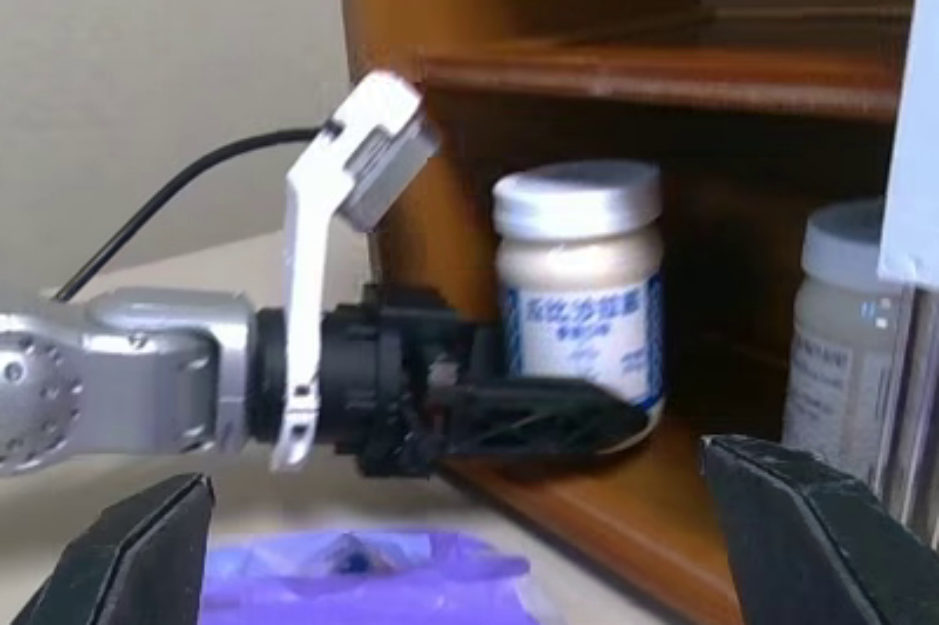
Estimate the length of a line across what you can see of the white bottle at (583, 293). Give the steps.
Physical size: about 5.2 cm
Endpoints: (502, 295), (659, 293)
Apparent size = sqrt((659 - 502)^2 + (295 - 293)^2) = 157 px
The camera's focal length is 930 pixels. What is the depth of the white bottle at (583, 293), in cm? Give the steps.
Depth = focal length * physical size / apparent size = 930 * 5.2 / 157 = 30.8 cm
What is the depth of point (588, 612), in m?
0.287
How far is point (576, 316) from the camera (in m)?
0.300
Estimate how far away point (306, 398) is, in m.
0.288
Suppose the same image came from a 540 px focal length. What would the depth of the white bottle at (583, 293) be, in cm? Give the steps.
Depth = focal length * physical size / apparent size = 540 * 5.2 / 157 = 17.9 cm
